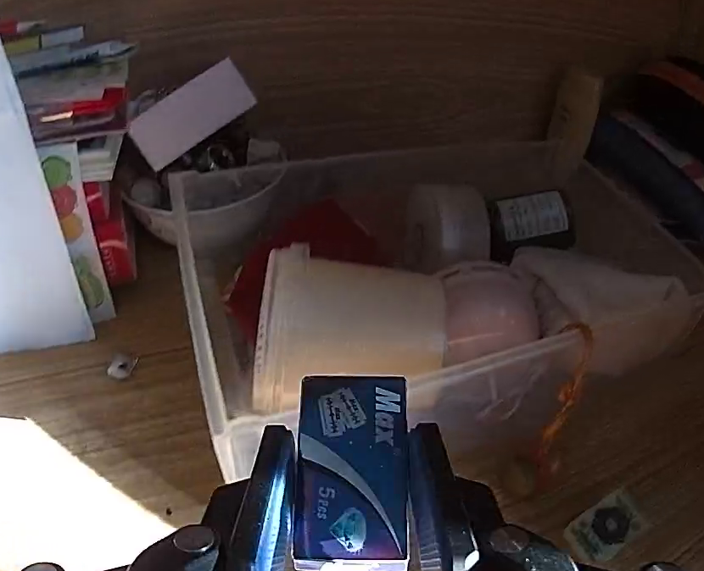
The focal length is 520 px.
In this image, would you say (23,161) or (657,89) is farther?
(657,89)

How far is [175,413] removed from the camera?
0.240m

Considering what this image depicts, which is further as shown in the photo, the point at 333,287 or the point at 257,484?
the point at 333,287

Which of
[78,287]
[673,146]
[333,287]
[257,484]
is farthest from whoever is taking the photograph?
[673,146]

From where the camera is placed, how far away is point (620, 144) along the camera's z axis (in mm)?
369

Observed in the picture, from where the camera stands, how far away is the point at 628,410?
246mm

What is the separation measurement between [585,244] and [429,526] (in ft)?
0.870

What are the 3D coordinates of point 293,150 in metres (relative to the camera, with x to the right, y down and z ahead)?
(-0.044, -0.103, 0.384)

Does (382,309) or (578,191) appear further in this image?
(578,191)

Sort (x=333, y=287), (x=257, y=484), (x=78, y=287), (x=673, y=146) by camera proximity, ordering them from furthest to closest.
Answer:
(x=673, y=146) > (x=78, y=287) > (x=333, y=287) > (x=257, y=484)

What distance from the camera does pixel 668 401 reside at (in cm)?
25.0

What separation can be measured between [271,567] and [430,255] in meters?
0.210

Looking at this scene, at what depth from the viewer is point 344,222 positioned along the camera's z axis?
0.859 feet

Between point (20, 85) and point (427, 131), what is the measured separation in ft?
1.004

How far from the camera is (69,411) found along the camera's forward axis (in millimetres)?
235

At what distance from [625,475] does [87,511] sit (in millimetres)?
254

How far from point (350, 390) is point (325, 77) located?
0.954 ft

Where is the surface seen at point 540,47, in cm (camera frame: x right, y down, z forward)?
(16.0, -20.4, 39.1)

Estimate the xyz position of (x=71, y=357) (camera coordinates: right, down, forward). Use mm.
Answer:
(-157, 39, 260)

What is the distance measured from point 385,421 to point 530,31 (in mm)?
383

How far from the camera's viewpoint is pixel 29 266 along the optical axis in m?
0.230

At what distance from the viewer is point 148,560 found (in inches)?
2.69

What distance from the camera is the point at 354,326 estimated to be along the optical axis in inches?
6.95
